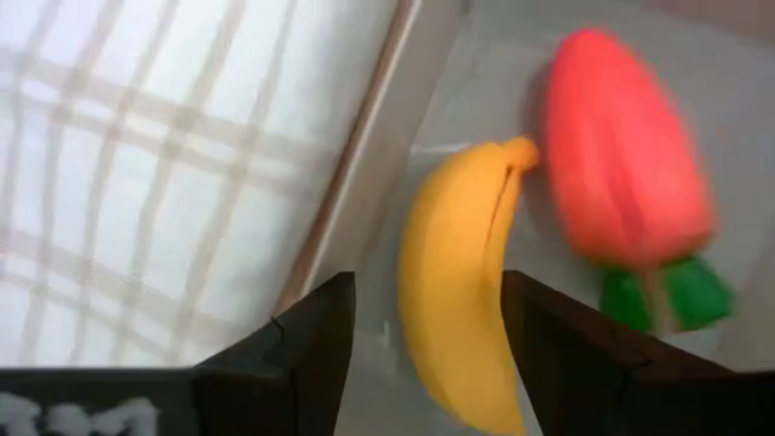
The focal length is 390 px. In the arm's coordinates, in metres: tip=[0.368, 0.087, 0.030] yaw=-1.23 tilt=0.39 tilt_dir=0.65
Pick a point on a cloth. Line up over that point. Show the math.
Cloth: at (159, 158)
Where the gripper would land: (427, 285)
Error right in the picture ~ -0.086 m
Error up in the picture ~ 0.039 m
Picture right, in the arm's axes = (cos(yaw), sin(yaw)) = (cos(-1.23), sin(-1.23)) = (0.334, -0.942)
Picture up, in the arm's axes = (-sin(yaw), cos(yaw)) = (0.942, 0.334)
Move = error right * picture right + error up * picture up = -0.086 * (0.334, -0.942) + 0.039 * (0.942, 0.334) = (0.008, 0.094) m
Goal = tip + move = (0.368, 0.087) + (0.008, 0.094) = (0.376, 0.181) m
Length of the move = sqrt(0.008**2 + 0.094**2) = 0.094 m
Lined up to begin with (within 0.02 m)? 0.094 >= 0.02, so no
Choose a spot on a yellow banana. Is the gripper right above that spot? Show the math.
Yellow banana: at (454, 285)
Where the gripper would land: (427, 285)
Error right in the picture ~ 0.008 m
Error up in the picture ~ 0.001 m
Picture right, in the arm's axes = (cos(yaw), sin(yaw)) = (cos(-1.23), sin(-1.23)) = (0.334, -0.942)
Picture up, in the arm's axes = (-sin(yaw), cos(yaw)) = (0.942, 0.334)
Move = error right * picture right + error up * picture up = 0.008 * (0.334, -0.942) + 0.001 * (0.942, 0.334) = (0.004, -0.007) m
Goal = tip + move = (0.368, 0.087) + (0.004, -0.007) = (0.372, 0.080) m
Length of the move = sqrt(0.004**2 + (-0.007)**2) = 0.008 m
Lined up (within 0.02 m)? 0.008 < 0.02, so yes
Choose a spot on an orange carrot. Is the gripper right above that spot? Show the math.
Orange carrot: at (624, 144)
Where the gripper would land: (427, 285)
Error right in the picture ~ 0.050 m
Error up in the picture ~ 0.037 m
Picture right, in the arm's axes = (cos(yaw), sin(yaw)) = (cos(-1.23), sin(-1.23)) = (0.334, -0.942)
Picture up, in the arm's axes = (-sin(yaw), cos(yaw)) = (0.942, 0.334)
Move = error right * picture right + error up * picture up = 0.050 * (0.334, -0.942) + 0.037 * (0.942, 0.334) = (0.052, -0.035) m
Goal = tip + move = (0.368, 0.087) + (0.052, -0.035) = (0.420, 0.052) m
Length of the move = sqrt(0.052**2 + (-0.035)**2) = 0.063 m
Lined up (within 0.02 m)? 0.063 >= 0.02, so no
